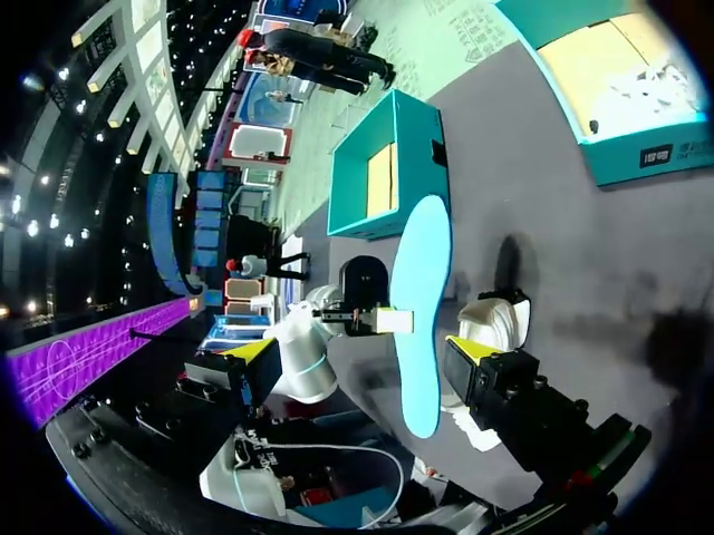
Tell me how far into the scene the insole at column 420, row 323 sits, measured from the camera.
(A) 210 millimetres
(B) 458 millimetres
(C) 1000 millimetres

A

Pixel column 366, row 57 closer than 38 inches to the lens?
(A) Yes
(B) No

B

